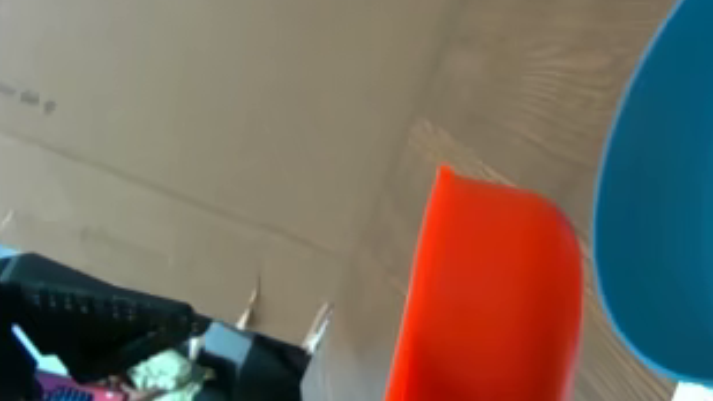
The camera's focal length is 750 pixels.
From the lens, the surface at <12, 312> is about 12 in away.
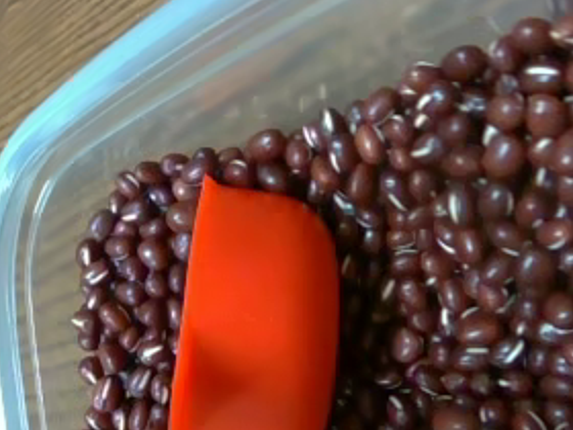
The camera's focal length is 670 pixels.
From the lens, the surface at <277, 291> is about 5 in away.
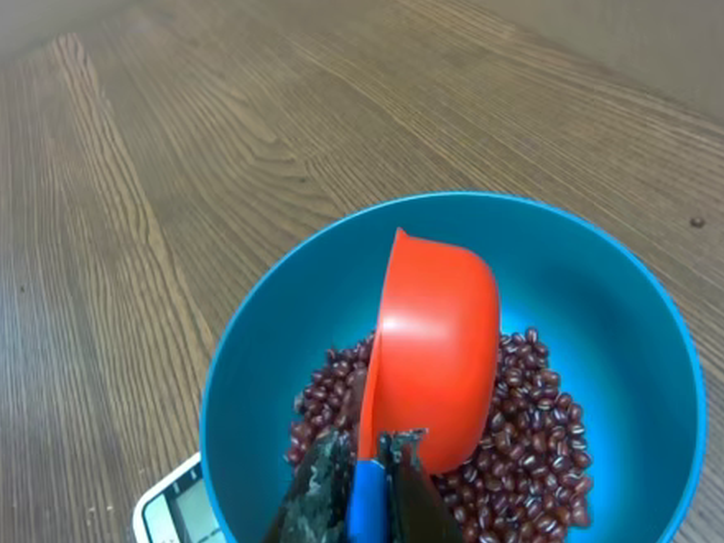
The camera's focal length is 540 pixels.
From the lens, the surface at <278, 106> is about 20 in away.
